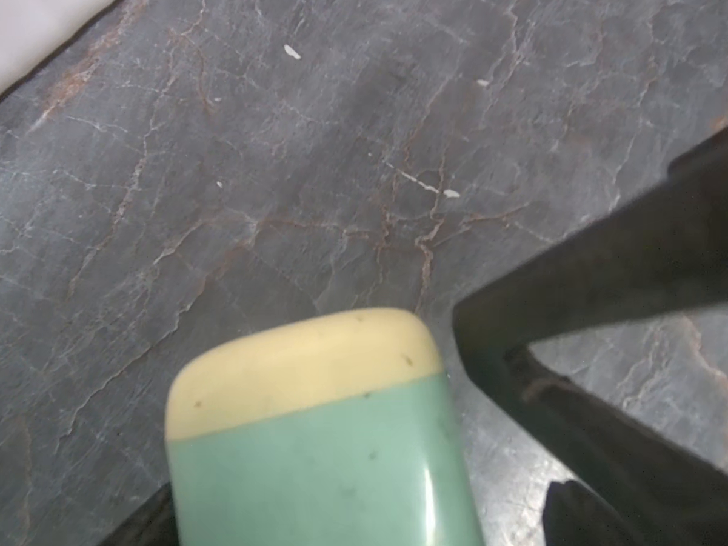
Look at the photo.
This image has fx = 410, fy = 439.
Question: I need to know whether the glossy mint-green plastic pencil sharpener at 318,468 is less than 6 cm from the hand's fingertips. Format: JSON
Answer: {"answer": true}

